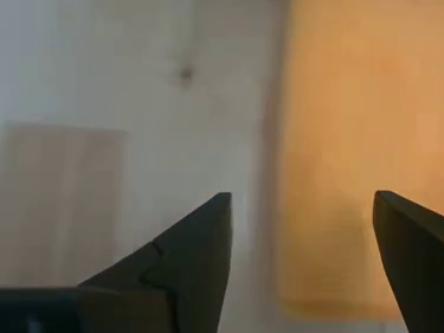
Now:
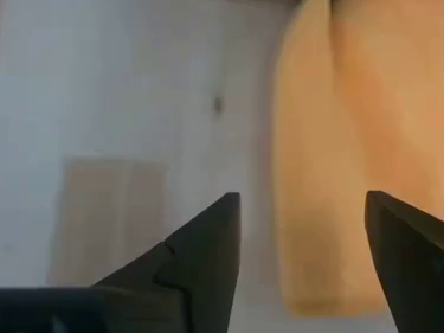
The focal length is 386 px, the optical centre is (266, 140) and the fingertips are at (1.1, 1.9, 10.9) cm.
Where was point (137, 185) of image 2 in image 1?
[92, 158]
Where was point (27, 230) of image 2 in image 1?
out of view
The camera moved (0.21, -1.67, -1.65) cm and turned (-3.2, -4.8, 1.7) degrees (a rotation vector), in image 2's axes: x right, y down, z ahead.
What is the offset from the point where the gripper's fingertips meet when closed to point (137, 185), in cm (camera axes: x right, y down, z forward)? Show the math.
In image 1: (92, 158)
Lens distortion: small
Without the rotation = (92, 158) rotated by (3.2, 4.8, -1.7) degrees = (130, 141)
Disparity in y = 141 - 185 = -44 px
Pixels from centre = 141 - 140 = 1 px
Depth = (focal length · move down - pixels from centre · move ahead) / disparity = (386 · (-1.67) - 1 · (-1.65)) / (-44) = (-644.62 - (-1.65)) / (-44) = -642.97 / (-44) = 14.6 cm
Right of the camera = (x - centre x) · depth / focal length = (137 - 266) · 14.6 / 386 = -4.9 cm
Down from the camera = (y - centre y) · depth / focal length = (185 - 140) · 14.6 / 386 = 1.7 cm
From the fingertips = (right, down, depth) - fingertips = (-4.9, 1.7, 14.6) - (1.1, 1.9, 10.9) = (-6.0, -0.2, 3.7) cm
Between the fingers? no
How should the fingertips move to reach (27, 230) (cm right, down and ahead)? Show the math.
In image 1: out of view, so can't triangulate
Depth by eye ≈ 13.8 cm
Right of the camera = (x - centre x) · depth / focal length = (27 - 266) · 13.8 / 386 = -8.5 cm
Down from the camera = (y - centre y) · depth / focal length = (230 - 140) · 13.8 / 386 = 3.2 cm
From the fingertips = (right, down, depth) - fingertips = (-8.5, 3.2, 13.8) - (1.1, 1.9, 10.9) = (-9.6, 1.3, 2.9) cm
Between the fingers? no
